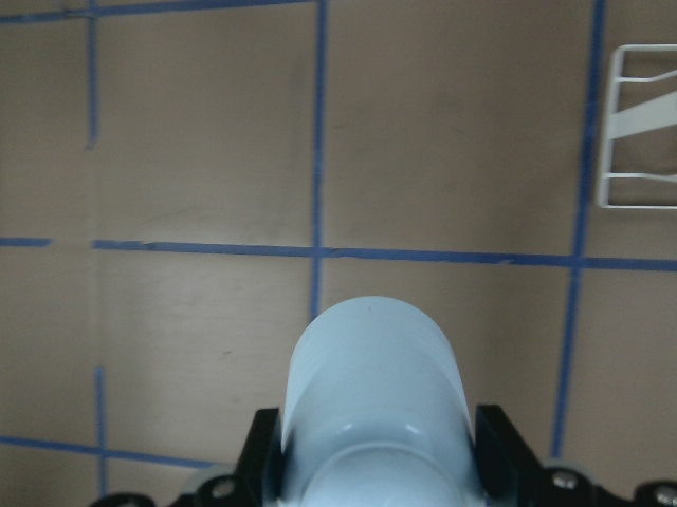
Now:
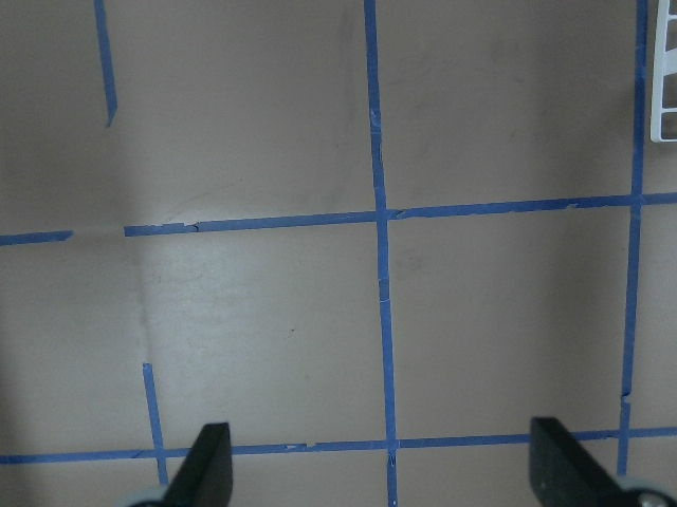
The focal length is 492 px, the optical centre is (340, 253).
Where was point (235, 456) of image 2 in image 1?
[164, 466]
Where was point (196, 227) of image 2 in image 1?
[153, 246]
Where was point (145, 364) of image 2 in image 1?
[97, 367]
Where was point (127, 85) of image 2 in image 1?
[106, 114]
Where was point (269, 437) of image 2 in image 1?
[199, 455]
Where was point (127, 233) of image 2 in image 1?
[93, 246]
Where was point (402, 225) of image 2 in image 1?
[336, 263]
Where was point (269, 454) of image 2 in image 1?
[198, 472]
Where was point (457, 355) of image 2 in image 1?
hidden
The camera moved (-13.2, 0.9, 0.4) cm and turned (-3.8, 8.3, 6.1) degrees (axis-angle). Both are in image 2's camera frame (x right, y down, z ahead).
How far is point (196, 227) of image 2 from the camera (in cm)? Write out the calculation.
Match in image 1: (153, 246)
Lens distortion: small
Corrected for the turn = (153, 246) rotated by (3.8, -8.3, -6.1) degrees = (64, 237)
Parallax in x = 64 − 196 = -132 px
Pixels from centre = 64 − 340 = -276 px
Depth = (focal length × move right − pixels from centre × move ahead) ÷ parallax = (492 × (-13.2) − (-276) × 0.4) ÷ (-132) = (-6494.4 − (-110.4)) ÷ (-132) = -6384 ÷ (-132) = 48.4 cm
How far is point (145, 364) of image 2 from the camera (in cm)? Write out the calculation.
Match in image 1: (97, 367)
Lens distortion: small
Corrected for the turn = (97, 367) rotated by (3.8, -8.3, -6.1) degrees = (19, 372)
Parallax in x = 19 − 145 = -126 px
Pixels from centre = 19 − 340 = -321 px
Depth = (focal length × move right − pixels from centre × move ahead) ÷ parallax = (492 × (-13.2) − (-321) × 0.4) ÷ (-126) = (-6494.4 − (-128.4)) ÷ (-126) = -6366 ÷ (-126) = 50.5 cm
